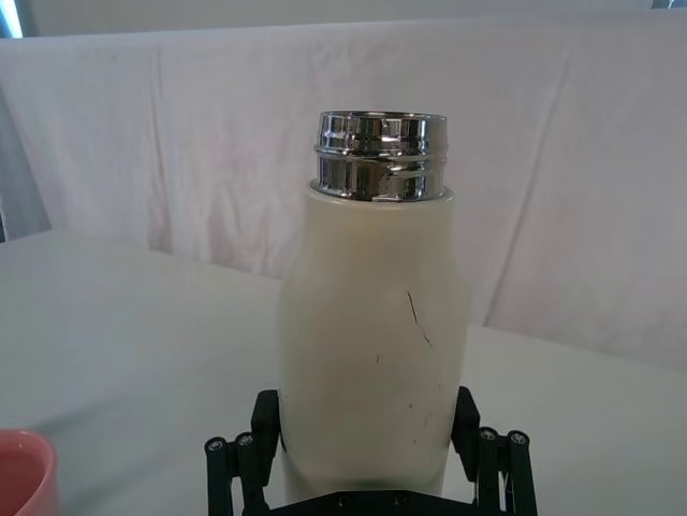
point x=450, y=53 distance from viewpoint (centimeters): 44
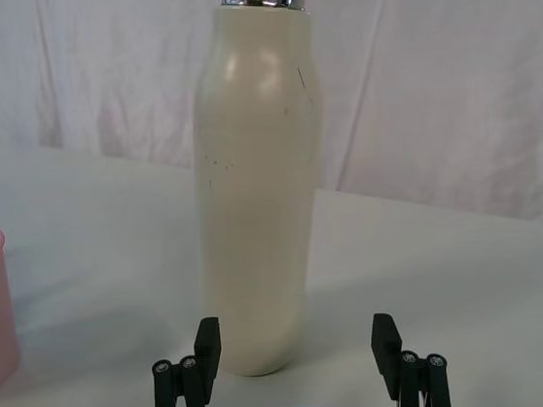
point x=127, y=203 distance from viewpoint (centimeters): 47
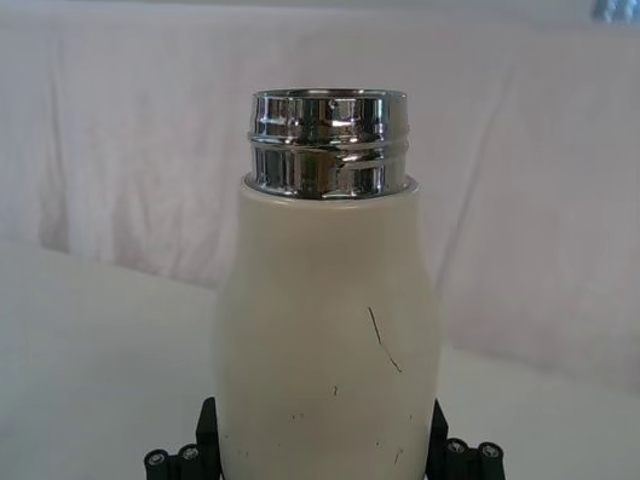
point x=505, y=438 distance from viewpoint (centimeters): 36
